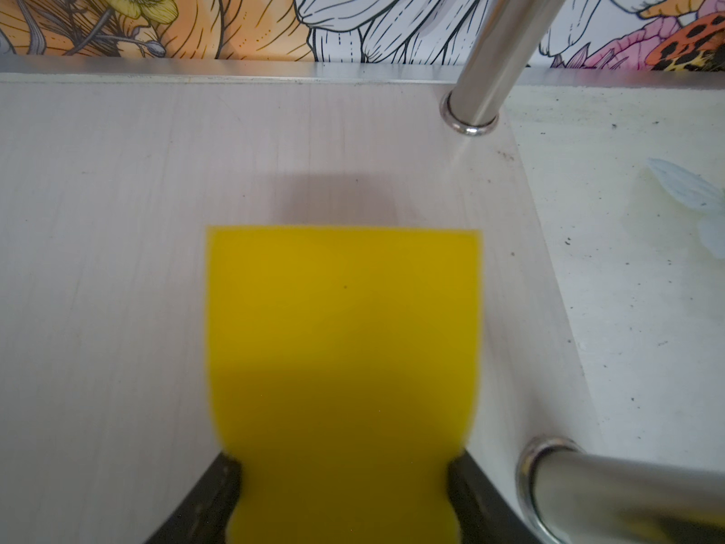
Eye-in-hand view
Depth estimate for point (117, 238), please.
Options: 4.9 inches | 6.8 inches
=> 4.9 inches
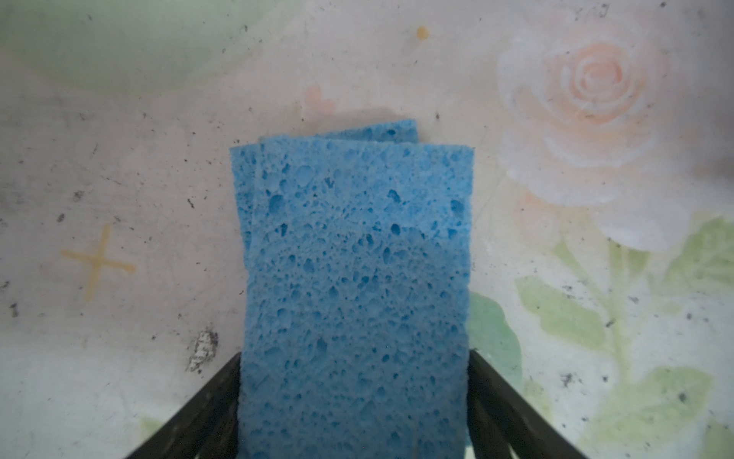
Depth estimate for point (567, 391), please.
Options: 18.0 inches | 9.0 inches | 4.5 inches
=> 4.5 inches
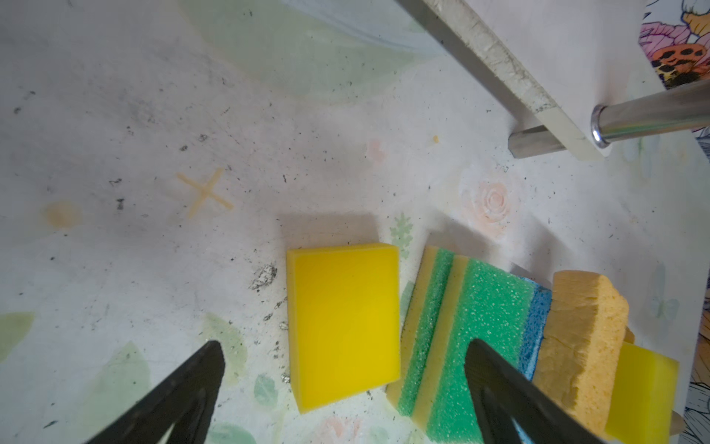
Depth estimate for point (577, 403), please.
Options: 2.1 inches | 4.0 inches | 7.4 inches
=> 7.4 inches
